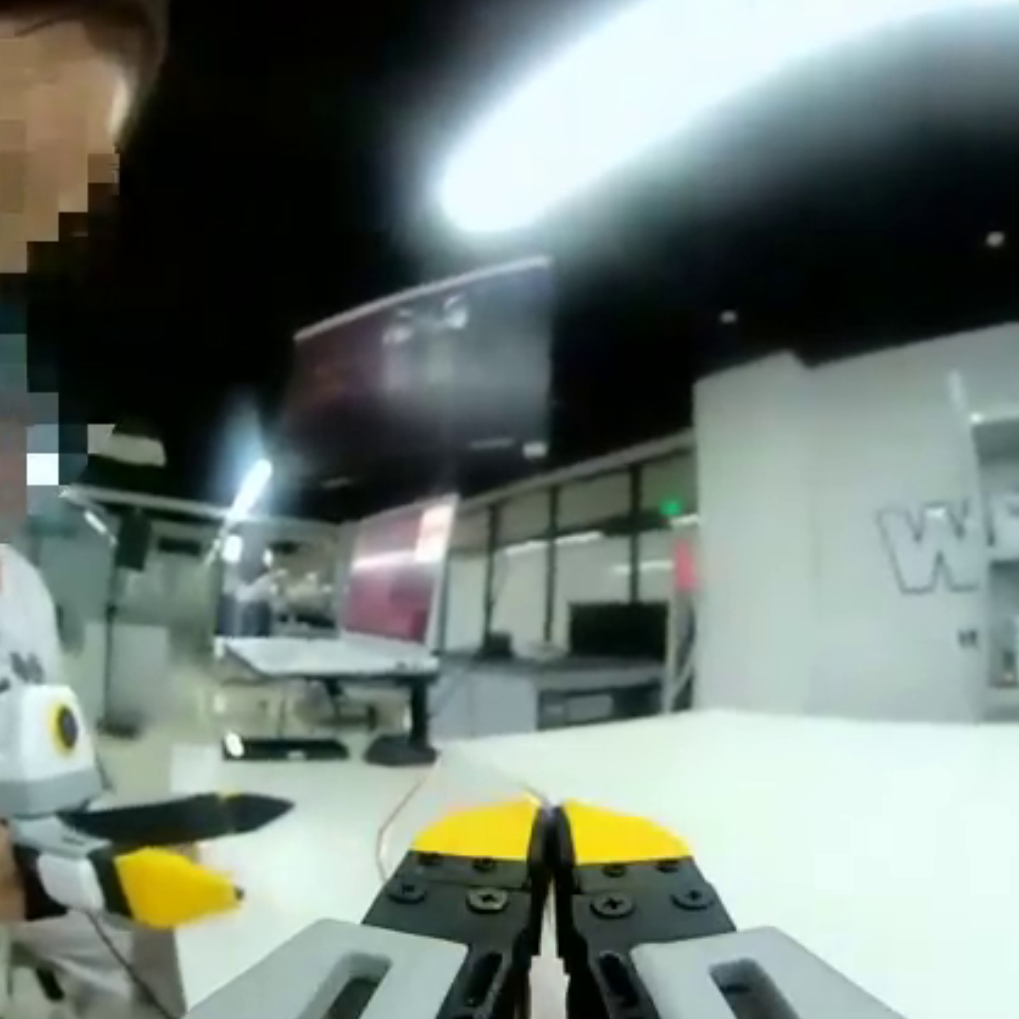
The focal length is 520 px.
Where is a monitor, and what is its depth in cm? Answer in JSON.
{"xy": [401, 544], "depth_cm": 84.3}
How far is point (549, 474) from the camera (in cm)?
491.2
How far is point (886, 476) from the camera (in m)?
2.367
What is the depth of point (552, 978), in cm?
20.8
